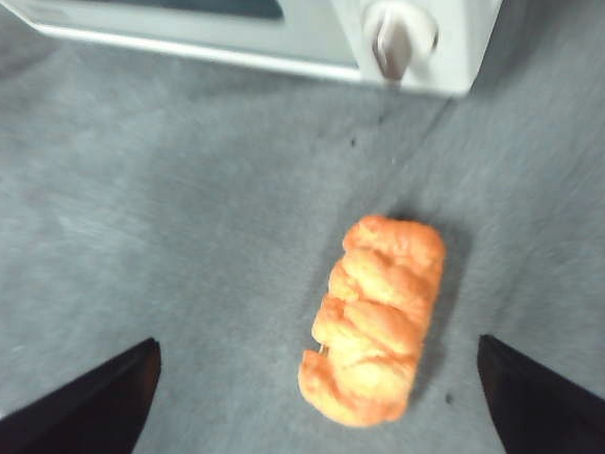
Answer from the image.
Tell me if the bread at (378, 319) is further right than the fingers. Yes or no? Yes.
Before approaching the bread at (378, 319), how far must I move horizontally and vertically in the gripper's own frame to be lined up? 2.8 cm right / 4.7 cm down.
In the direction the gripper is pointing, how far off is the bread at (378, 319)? About 9.4 cm.
